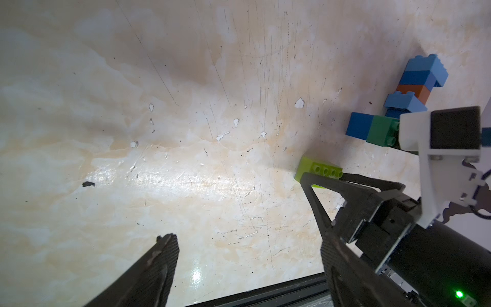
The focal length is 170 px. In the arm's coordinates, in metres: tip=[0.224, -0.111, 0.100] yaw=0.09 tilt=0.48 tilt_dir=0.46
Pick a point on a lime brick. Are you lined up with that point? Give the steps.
Lime brick: pixel (318, 170)
Spot straight below the gripper: (208, 175)
Offset right in the picture ~ 0.134 m
Offset up in the picture ~ -0.015 m, after correcting for the viewing angle (in raw pixels, the point is above the landing spot)
Picture right, in the arm's axes = (cos(yaw), sin(yaw)) = (cos(0.09), sin(0.09)) = (0.996, 0.090)
Picture up, in the arm's axes = (-sin(yaw), cos(yaw)) = (-0.090, 0.996)
Move = offset right * picture right + offset up * picture up = 0.134 * (0.996, 0.090) + (-0.015) * (-0.090, 0.996) = (0.135, -0.003) m
Goal = tip + move = (0.224, -0.111) + (0.135, -0.003) = (0.359, -0.114) m
Distance to move = sqrt(0.135**2 + (-0.003)**2) = 0.135 m
Lined up (within 0.02 m)? 0.135 >= 0.02, so no
